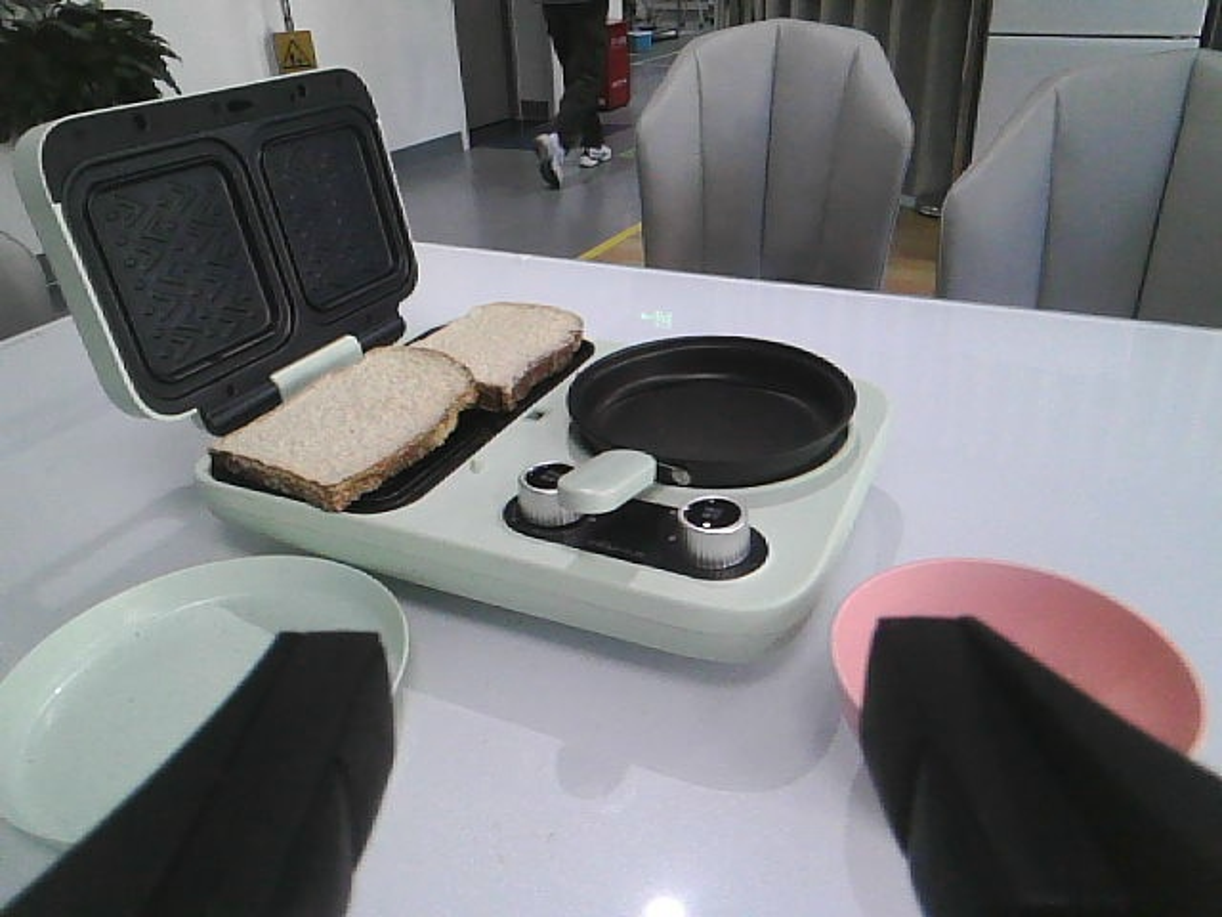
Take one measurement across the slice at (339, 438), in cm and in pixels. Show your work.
Actual size ≈ 13.3 cm
Edges: (264, 484), (460, 365)
Size in the image = √((460 − 264)² + (484 − 365)²) = 229 px
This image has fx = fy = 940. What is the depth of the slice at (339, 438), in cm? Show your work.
Depth = focal length × actual size ÷ size in the image = 940 × 13.3 ÷ 229 = 54.6 cm
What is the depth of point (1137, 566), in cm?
50.7
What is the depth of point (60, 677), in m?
0.452
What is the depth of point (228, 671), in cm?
45.6
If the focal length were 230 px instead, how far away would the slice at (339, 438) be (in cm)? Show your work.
Depth = focal length × actual size ÷ size in the image = 230 × 13.3 ÷ 229 = 13.4 cm
